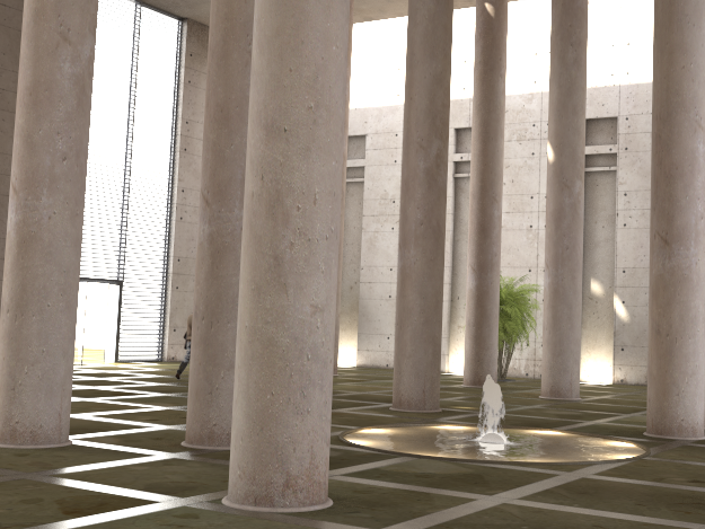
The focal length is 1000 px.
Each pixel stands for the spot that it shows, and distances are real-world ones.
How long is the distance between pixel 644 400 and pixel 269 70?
15.2 m

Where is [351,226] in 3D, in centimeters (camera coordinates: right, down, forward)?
(-3, -124, 3216)

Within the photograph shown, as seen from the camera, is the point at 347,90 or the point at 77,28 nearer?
the point at 77,28

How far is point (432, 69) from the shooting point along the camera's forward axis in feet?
55.5

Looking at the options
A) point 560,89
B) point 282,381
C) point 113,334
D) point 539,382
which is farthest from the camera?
point 113,334

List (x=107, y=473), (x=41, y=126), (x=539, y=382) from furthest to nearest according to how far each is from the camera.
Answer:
(x=539, y=382)
(x=41, y=126)
(x=107, y=473)

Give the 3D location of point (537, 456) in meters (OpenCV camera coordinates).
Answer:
(2.14, 2.21, 11.51)

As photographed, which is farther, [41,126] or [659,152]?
[659,152]

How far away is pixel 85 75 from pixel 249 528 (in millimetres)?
6224

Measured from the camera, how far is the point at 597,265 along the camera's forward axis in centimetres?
2748

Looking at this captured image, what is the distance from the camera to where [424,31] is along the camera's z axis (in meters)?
17.0

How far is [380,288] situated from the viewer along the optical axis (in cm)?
3115

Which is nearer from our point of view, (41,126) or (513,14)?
(41,126)

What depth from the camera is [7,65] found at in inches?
1006

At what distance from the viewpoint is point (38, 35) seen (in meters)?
11.2

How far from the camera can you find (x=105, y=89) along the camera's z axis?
93.8 feet

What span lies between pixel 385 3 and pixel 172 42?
675cm

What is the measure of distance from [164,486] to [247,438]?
4.24 ft

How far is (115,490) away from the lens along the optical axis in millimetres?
8548

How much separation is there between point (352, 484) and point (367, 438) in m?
3.60

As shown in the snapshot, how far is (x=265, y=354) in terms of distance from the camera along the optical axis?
7.90 m

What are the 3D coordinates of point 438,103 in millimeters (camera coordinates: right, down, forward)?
(1461, -2750, 16919)

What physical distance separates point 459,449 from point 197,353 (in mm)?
3272
